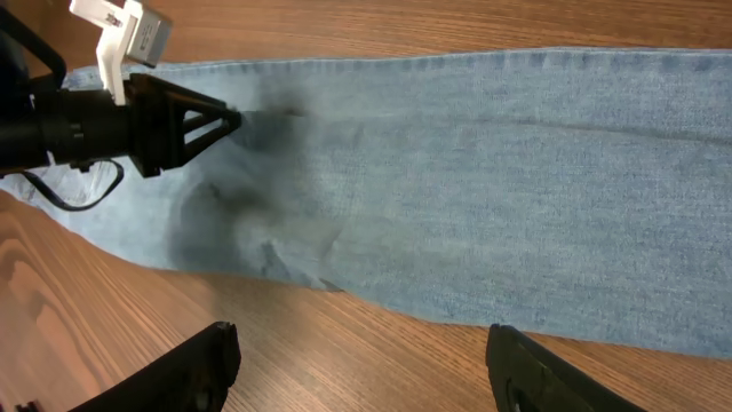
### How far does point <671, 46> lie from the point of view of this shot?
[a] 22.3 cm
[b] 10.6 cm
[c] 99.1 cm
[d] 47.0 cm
[a]

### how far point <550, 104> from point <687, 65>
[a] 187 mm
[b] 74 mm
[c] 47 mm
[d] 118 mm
[b]

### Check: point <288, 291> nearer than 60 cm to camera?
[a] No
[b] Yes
[b]

